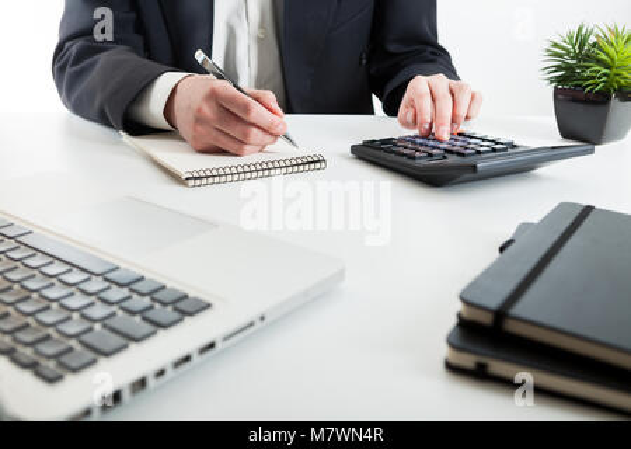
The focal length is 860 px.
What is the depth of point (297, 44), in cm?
103.6
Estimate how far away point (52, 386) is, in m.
0.44
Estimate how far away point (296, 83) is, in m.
1.06
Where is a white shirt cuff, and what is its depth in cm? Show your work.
Location: (156, 101)
Opposite edges: (140, 122), (174, 72)
Apparent size = √((174 − 140)² + (122 − 72)²) = 60 px
True size ≈ 5.7 cm
Depth = focal length × true size / apparent size = 860 × 5.7 / 60 = 81.7 cm
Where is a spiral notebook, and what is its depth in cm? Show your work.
Location: (222, 162)
Opposite edges: (124, 139), (326, 167)
Apparent size = √((326 − 124)² + (167 − 139)²) = 204 px
True size ≈ 17.6 cm
Depth = focal length × true size / apparent size = 860 × 17.6 / 204 = 74.2 cm
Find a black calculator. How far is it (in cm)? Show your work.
Location: (460, 157)
Opposite edges: (351, 152), (592, 152)
Apparent size = 592 − 351 = 241 px
True size ≈ 20.4 cm
Depth = focal length × true size / apparent size = 860 × 20.4 / 241 = 72.8 cm
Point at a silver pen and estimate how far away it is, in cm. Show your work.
Location: (226, 77)
Opposite edges: (195, 52), (297, 146)
Apparent size = √((297 − 195)² + (146 − 52)²) = 139 px
True size ≈ 12.4 cm
Depth = focal length × true size / apparent size = 860 × 12.4 / 139 = 76.7 cm
